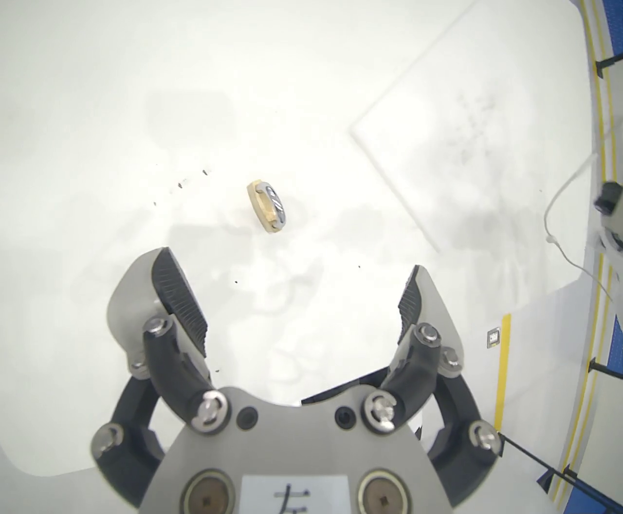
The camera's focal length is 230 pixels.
Depth reading at the spot at <350, 112> in millimetres? Digits only. -> 237
In the actual world, the padlock located at <267, 207> is how far from the thin pale sheet located at <462, 137> in millimetres? Digits only. -> 278
depth from camera for the spot at <268, 59>
(in millimetres) Digits only. -> 204
What's the distance to the spot at <247, 127> from the camera position in millimetres? Digits only. -> 207
